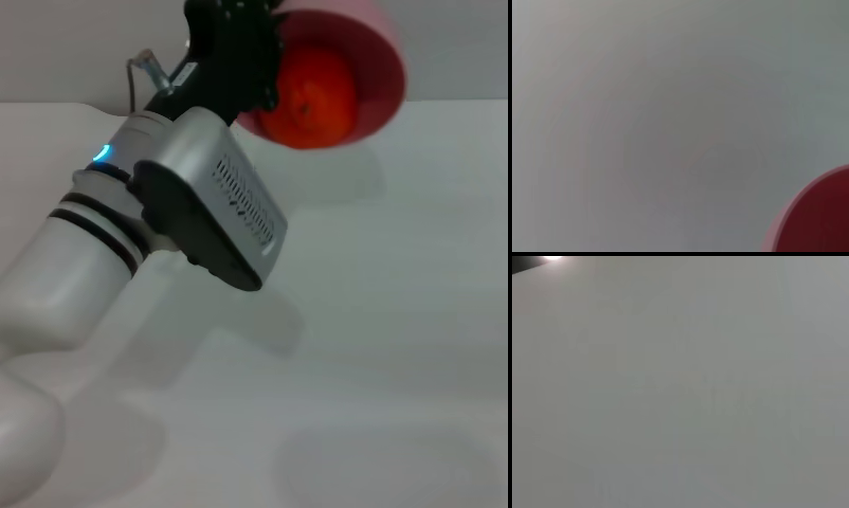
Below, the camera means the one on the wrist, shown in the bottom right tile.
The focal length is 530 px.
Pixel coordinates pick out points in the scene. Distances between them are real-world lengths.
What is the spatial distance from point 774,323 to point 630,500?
0.320 meters

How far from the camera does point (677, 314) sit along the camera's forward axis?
76.9 cm

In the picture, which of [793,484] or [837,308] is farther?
[837,308]

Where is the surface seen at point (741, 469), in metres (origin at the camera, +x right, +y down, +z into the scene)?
(0.062, 0.090, 0.535)

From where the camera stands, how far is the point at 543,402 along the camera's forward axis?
67.7 centimetres

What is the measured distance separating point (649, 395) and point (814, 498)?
0.786 feet

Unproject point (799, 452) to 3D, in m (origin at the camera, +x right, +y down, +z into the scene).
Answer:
(0.122, 0.072, 0.540)

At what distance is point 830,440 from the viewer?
0.544 metres

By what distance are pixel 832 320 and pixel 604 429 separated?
0.322 meters

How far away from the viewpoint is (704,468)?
1.782 ft

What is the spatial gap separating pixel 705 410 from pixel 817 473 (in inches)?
5.90

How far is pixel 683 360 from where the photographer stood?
68.5 cm

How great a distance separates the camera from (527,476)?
1.897 feet

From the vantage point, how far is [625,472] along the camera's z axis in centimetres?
55.5

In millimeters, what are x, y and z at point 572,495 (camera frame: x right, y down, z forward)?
(-110, 116, 544)

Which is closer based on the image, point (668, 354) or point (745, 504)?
point (745, 504)

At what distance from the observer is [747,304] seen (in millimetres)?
754

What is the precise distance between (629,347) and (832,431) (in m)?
0.306

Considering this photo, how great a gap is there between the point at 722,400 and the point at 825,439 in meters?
0.128

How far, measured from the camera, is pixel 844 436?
54.6 centimetres
